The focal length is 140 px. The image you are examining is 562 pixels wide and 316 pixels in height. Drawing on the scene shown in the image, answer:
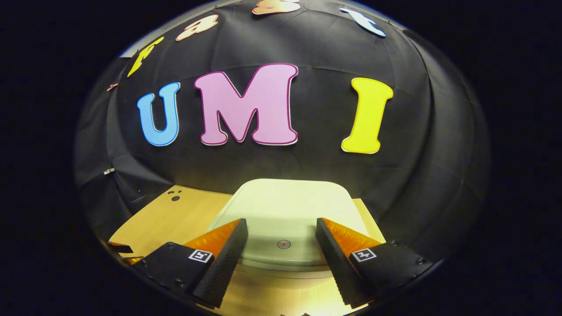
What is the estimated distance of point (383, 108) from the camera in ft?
1.139

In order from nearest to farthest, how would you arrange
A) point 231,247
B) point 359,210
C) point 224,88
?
point 231,247 < point 224,88 < point 359,210

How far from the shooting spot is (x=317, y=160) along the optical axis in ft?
1.599

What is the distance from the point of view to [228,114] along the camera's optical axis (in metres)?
0.421

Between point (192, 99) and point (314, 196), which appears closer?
point (314, 196)

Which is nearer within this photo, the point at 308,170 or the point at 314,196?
the point at 314,196

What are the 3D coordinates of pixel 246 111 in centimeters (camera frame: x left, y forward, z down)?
(10.9, 41.3, -18.5)

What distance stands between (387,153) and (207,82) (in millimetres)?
728

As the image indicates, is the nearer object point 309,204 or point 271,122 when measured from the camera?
point 309,204

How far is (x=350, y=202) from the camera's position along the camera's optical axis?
8.25 inches

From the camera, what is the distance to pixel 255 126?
1.447 feet

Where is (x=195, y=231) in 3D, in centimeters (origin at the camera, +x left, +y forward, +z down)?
(34.4, 42.5, 31.8)

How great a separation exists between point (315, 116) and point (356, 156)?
21.8cm

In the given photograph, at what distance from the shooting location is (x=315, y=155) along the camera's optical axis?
1.567ft

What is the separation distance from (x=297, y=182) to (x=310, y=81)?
0.332m

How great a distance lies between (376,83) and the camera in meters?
0.306

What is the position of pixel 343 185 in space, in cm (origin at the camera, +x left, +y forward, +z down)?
(-26.3, 54.3, 10.8)

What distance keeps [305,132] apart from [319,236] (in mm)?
370

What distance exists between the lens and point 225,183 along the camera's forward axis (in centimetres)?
62.4

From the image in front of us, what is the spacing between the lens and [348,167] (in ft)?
1.604

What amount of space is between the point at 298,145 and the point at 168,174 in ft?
2.556

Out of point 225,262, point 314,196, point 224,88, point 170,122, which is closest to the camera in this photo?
point 225,262

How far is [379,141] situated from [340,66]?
12.82 inches
